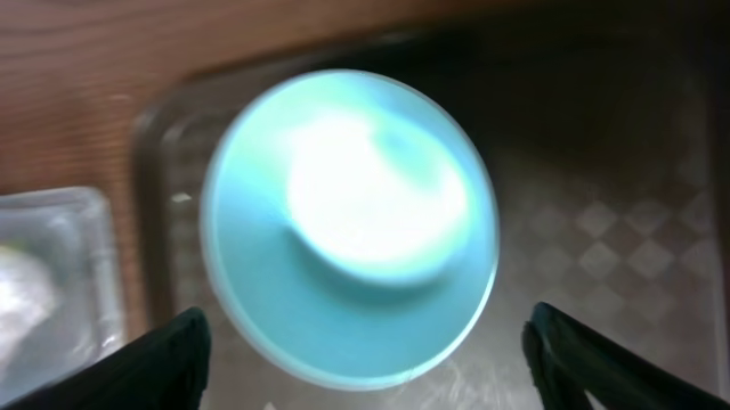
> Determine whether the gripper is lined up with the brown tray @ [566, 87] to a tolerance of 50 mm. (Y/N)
N.
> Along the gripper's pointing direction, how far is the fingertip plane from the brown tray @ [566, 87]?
It's 88 mm.
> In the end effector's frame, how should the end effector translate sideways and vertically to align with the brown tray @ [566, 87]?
You'd move 85 mm to the right and 52 mm up.
